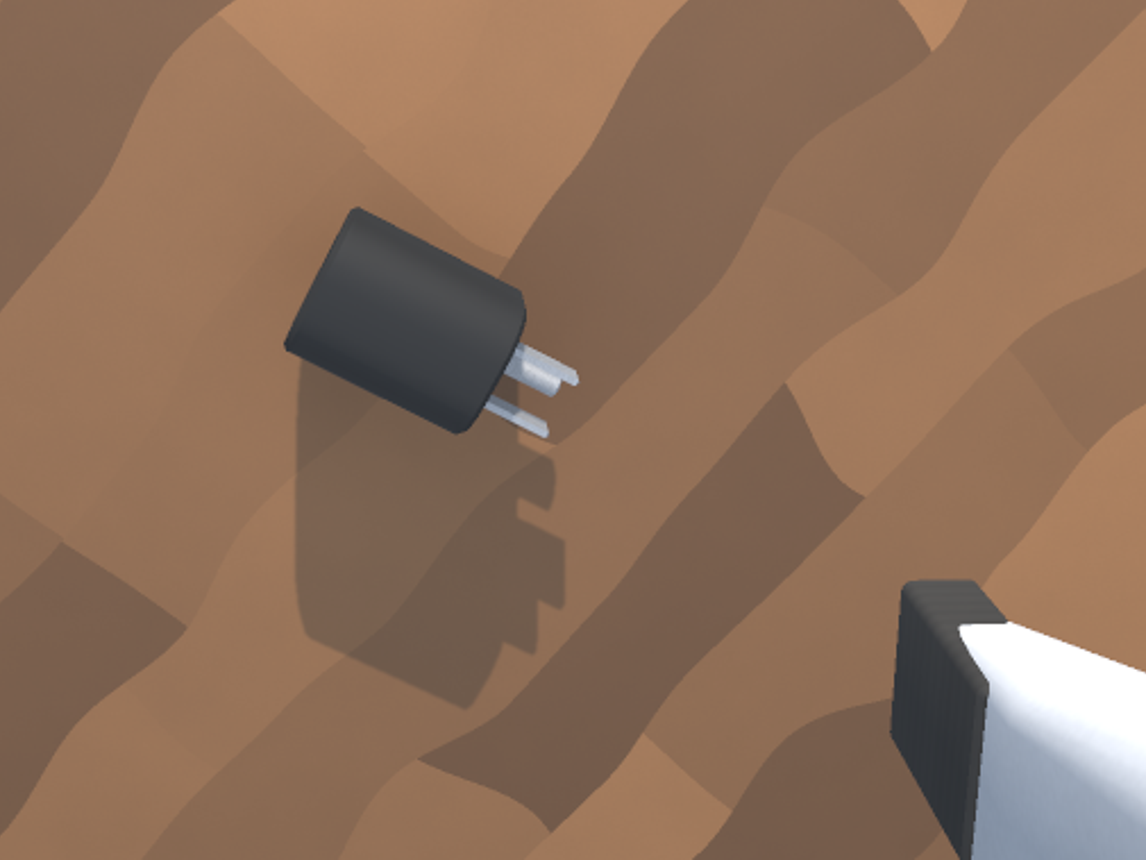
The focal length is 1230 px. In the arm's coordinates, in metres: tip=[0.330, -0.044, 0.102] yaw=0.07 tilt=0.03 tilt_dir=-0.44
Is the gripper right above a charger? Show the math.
Charger: at (418, 327)
Where the gripper would land: (415, 341)
Offset right in the image ≈ 0.001 m
Offset up in the image ≈ 0.003 m
Image right, in the arm's axes = (cos(yaw), sin(yaw)) = (cos(0.07), sin(0.07)) = (0.998, 0.070)
Image up, in the arm's axes = (-sin(yaw), cos(yaw)) = (-0.070, 0.998)
Move = offset right × image right + offset up × image up = 0.001 × (0.998, 0.070) + 0.003 × (-0.070, 0.998) = (0.001, 0.003) m
Target = tip + move = (0.330, -0.044) + (0.001, 0.003) = (0.331, -0.041) m
Distance to move = √(0.001² + 0.003²) = 0.003 m
Lined up (within 0.02 m)? 0.003 < 0.02, so yes
